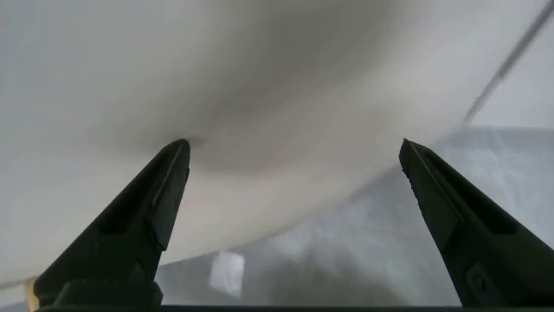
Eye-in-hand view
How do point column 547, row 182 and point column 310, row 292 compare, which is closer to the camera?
Point column 547, row 182.
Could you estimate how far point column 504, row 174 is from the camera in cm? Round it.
About 54 cm.
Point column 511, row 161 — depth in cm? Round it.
About 53 cm.
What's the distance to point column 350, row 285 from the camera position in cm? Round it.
About 62 cm.
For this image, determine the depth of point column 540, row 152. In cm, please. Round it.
About 52 cm.
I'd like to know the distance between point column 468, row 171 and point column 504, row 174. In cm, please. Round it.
About 6 cm.
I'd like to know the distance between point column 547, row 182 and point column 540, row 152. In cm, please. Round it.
About 6 cm.
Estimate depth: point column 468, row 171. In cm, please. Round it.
About 57 cm.
